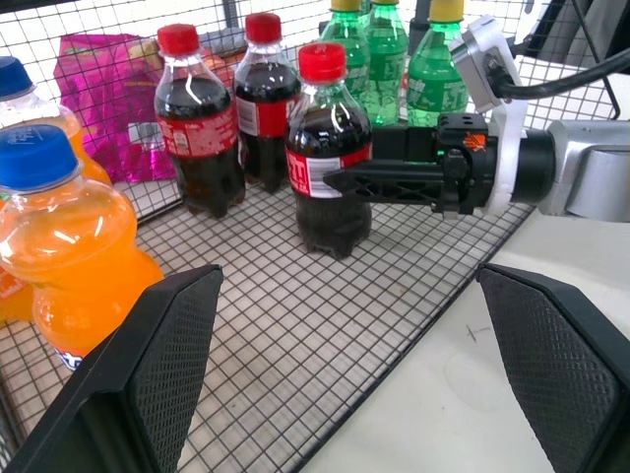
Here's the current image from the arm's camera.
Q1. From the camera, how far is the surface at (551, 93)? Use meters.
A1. 0.190 m

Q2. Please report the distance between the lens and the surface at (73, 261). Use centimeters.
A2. 15.9 cm

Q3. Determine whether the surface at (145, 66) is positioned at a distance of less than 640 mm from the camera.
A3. yes

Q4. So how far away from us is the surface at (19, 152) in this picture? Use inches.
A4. 5.4 in

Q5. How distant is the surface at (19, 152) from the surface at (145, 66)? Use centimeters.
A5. 30.4 cm

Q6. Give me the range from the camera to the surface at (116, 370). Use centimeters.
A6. 6.1 cm

